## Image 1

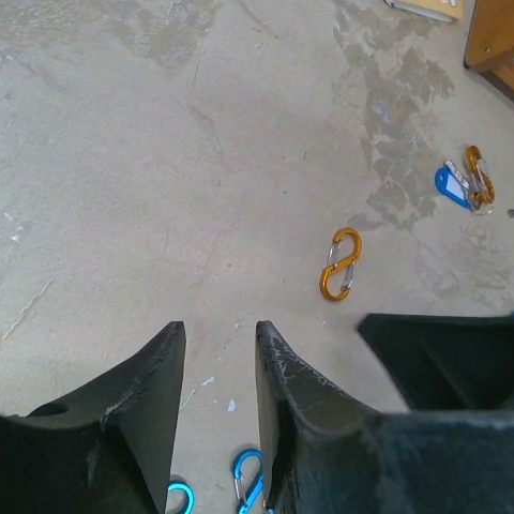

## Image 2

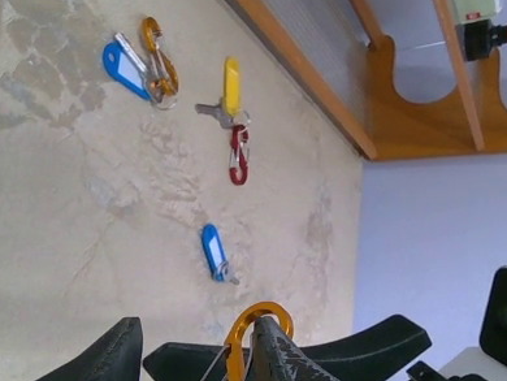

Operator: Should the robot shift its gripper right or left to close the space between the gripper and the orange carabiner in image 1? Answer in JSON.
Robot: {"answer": "right"}
